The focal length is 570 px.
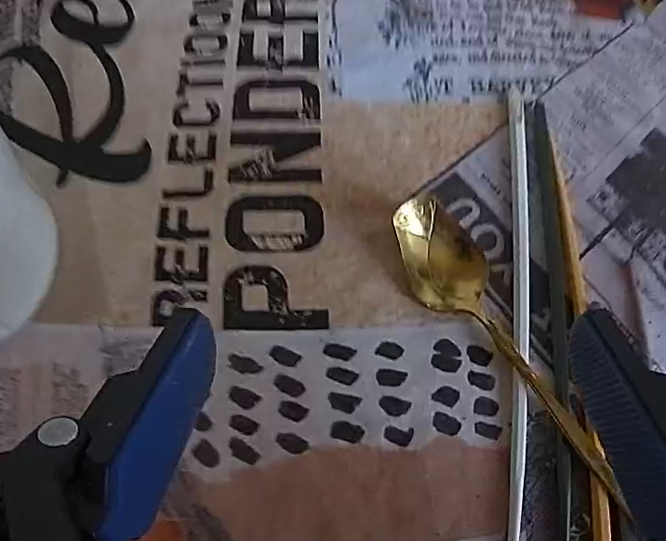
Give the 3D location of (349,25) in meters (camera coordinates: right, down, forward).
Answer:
(0.007, -0.127, 0.278)

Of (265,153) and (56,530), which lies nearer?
(56,530)

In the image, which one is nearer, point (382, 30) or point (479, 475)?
point (479, 475)

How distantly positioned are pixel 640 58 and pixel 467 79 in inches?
4.57

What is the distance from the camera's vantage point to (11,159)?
184 millimetres

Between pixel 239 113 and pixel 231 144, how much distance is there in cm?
1.7

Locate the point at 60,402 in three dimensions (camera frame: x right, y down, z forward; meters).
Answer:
(-0.105, 0.055, 0.201)

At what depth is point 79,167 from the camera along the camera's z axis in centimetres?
23.9

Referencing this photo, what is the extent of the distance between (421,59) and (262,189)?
10.8 cm

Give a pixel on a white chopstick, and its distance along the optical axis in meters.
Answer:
(520, 268), 0.228 meters

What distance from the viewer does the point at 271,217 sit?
23.5cm

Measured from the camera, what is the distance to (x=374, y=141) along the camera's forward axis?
0.251 meters

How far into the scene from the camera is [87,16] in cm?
27.4

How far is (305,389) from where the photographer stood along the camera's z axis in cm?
20.9

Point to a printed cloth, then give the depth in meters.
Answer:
[296,127], 0.253 meters

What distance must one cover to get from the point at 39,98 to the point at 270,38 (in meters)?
0.124

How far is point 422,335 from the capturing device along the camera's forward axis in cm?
21.9

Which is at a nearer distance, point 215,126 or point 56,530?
point 56,530

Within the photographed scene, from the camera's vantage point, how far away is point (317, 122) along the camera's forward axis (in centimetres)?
25.4

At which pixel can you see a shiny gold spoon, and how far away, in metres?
(445, 258), 0.226 metres
